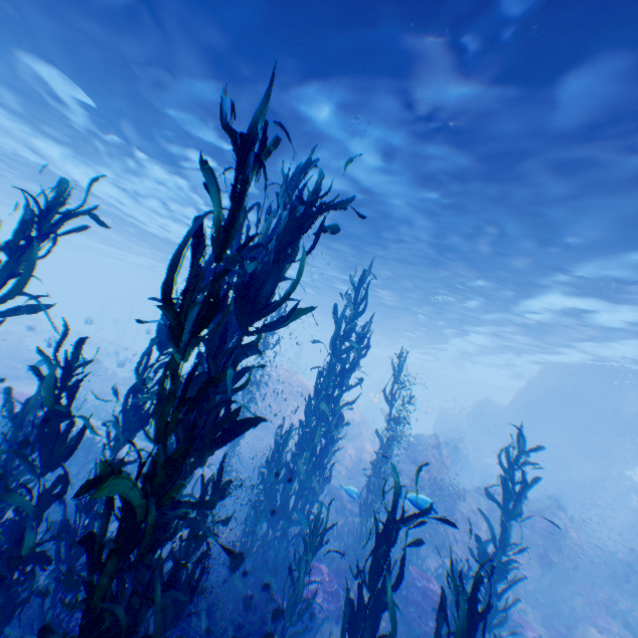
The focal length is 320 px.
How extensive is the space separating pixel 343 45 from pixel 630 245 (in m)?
10.6

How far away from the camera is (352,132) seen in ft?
29.8

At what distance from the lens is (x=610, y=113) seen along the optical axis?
6473mm

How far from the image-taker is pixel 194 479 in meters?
12.4

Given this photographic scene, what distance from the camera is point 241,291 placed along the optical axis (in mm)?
3367

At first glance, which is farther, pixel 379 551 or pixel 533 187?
pixel 533 187

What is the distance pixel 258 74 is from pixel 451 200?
690cm

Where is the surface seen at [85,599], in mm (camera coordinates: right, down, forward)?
(-1669, 2003, 2277)

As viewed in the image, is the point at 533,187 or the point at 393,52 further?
the point at 533,187

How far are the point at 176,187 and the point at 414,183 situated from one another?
484 inches

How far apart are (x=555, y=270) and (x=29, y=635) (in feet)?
57.2

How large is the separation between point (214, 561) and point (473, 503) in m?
10.8

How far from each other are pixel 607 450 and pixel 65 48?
3533 centimetres

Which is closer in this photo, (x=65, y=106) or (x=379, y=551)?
(x=379, y=551)

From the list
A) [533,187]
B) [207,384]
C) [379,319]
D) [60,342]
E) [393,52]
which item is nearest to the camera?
[207,384]

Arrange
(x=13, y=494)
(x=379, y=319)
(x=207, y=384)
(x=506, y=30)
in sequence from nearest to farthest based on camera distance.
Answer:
1. (x=207, y=384)
2. (x=13, y=494)
3. (x=506, y=30)
4. (x=379, y=319)

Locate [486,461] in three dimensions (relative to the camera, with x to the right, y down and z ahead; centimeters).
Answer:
(1356, 1147, 2575)

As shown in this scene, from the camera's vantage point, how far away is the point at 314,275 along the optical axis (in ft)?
80.2

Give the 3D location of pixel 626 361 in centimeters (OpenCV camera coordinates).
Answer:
(2080, 287, 2158)

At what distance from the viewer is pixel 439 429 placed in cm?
3534

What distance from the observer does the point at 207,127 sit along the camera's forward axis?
35.6ft

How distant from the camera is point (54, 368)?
3.48 meters

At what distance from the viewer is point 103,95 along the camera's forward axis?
10.9m
